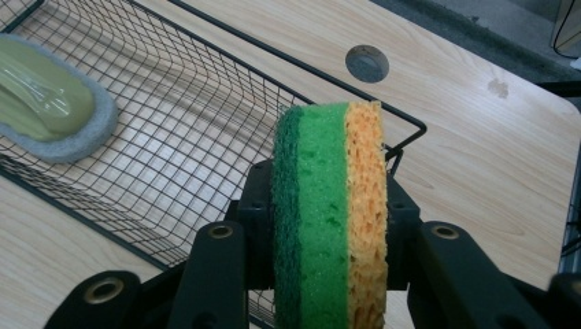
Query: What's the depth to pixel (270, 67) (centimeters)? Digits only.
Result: 31
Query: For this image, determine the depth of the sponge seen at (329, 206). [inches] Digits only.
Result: 3
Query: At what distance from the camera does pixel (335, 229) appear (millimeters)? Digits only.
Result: 70
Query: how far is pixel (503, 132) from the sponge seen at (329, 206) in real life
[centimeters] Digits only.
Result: 34
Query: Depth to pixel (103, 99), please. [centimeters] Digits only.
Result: 26
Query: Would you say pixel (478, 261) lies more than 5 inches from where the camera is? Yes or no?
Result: no
